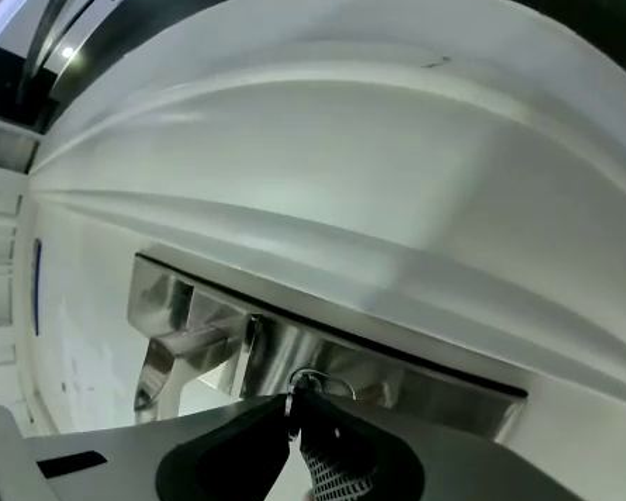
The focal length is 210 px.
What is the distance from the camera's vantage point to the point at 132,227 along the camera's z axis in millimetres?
133

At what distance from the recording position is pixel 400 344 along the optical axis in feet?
0.347

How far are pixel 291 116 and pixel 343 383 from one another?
0.448ft

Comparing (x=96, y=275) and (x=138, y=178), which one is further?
(x=96, y=275)

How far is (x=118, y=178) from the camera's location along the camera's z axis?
0.442ft

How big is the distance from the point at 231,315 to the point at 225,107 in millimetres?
122

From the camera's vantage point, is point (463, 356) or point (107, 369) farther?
point (107, 369)

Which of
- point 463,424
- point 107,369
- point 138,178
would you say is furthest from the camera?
point 107,369

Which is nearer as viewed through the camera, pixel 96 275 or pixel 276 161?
pixel 276 161

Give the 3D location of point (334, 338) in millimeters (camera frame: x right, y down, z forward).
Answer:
(12, 48, 109)

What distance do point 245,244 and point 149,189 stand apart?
90mm

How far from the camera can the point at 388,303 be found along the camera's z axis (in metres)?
0.085

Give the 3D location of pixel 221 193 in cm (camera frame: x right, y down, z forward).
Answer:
(-4.7, -3.1, 10.6)

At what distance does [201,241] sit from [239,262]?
29 mm

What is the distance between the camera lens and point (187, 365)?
8.8cm

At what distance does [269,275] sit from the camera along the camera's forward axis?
10.0 centimetres

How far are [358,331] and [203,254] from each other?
3.90 inches

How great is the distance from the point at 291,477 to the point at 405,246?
0.601ft

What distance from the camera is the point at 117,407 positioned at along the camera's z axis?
15.6 centimetres

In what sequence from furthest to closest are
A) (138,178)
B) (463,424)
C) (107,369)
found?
(107,369), (138,178), (463,424)

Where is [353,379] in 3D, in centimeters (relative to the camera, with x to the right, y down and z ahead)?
(2.3, 6.8, 10.0)

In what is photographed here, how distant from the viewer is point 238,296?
13.7 centimetres

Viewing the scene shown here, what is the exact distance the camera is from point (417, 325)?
3.21 inches
